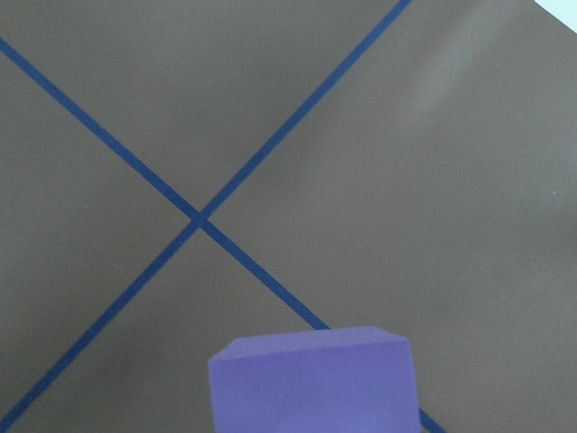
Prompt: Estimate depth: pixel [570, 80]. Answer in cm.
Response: The depth is 41.7 cm.

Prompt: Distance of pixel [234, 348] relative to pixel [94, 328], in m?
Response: 0.288 m

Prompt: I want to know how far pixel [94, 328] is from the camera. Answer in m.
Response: The camera is 0.374 m from pixel [94, 328].

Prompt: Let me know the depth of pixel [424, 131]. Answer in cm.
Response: That's 40.7 cm.

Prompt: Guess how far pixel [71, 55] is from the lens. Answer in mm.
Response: 409 mm.

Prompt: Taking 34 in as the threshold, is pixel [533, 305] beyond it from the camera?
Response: no

